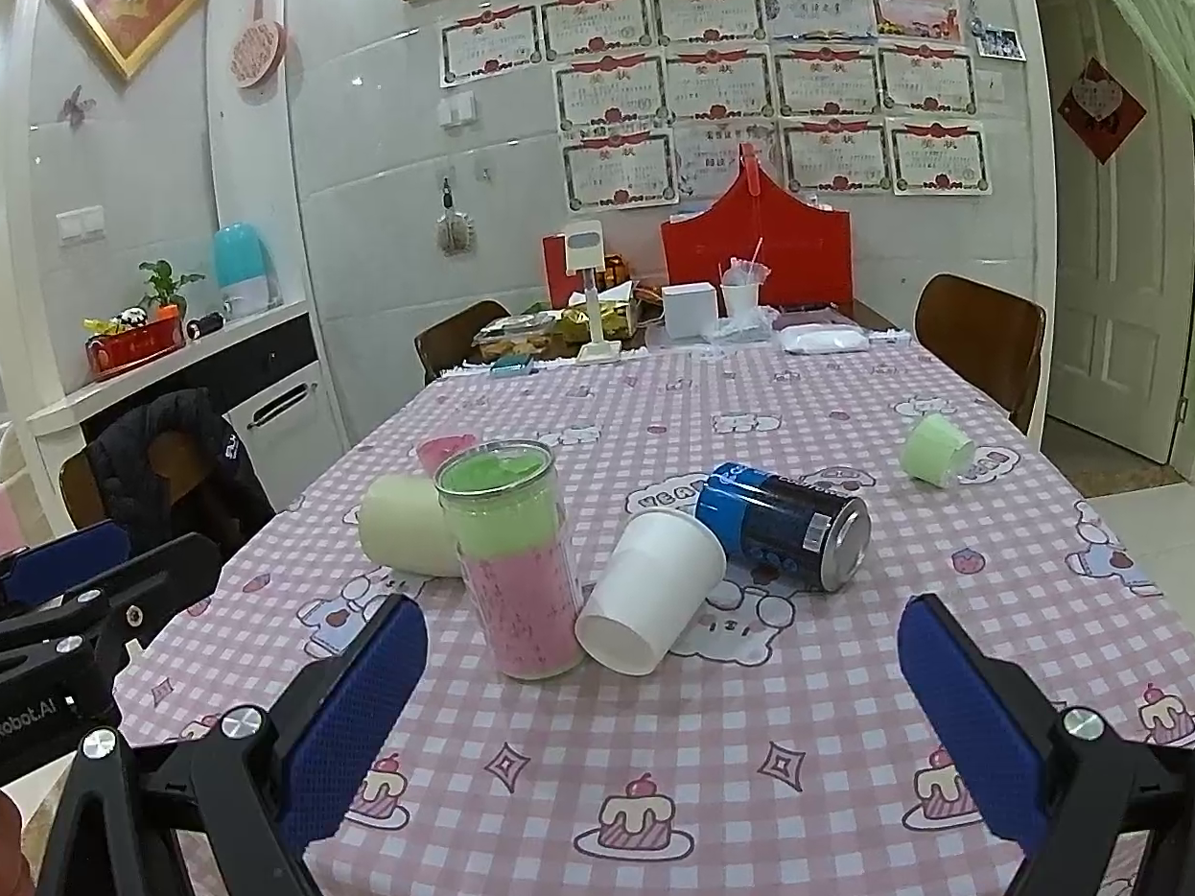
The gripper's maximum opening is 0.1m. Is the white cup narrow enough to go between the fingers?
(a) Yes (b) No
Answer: a
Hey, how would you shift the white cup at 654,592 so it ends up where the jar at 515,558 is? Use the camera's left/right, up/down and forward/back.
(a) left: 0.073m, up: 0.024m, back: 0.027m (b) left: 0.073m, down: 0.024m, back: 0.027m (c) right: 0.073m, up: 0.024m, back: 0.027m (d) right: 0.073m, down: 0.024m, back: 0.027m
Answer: a
